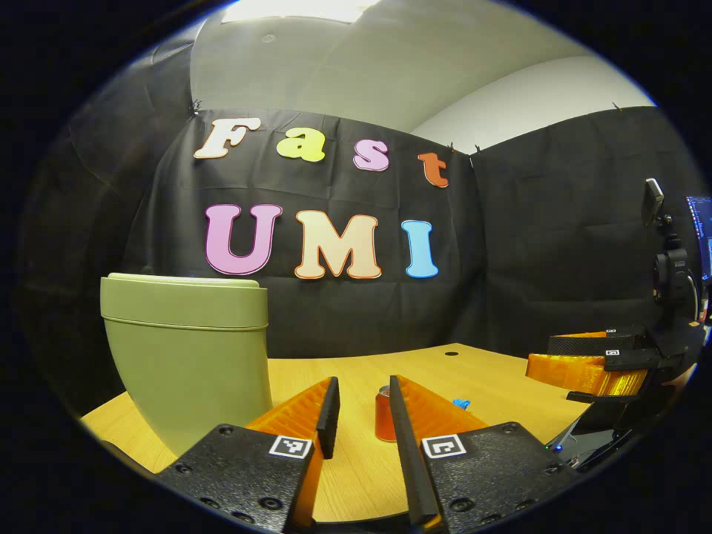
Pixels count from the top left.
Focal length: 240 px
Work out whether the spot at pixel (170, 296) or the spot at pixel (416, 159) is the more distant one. the spot at pixel (416, 159)
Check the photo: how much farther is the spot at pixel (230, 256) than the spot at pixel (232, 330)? 21.8 inches
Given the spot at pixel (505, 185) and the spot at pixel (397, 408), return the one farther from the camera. the spot at pixel (505, 185)
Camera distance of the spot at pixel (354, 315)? 32.9 inches
